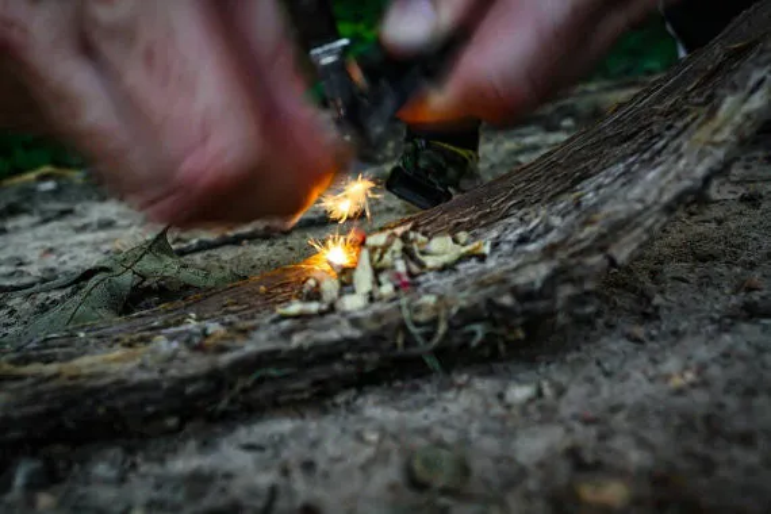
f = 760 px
* **true length of the small stone seen at [438, 468]:** 2.3 cm.
* **the small stone seen at [438, 468] depth value:** 28.0 cm.
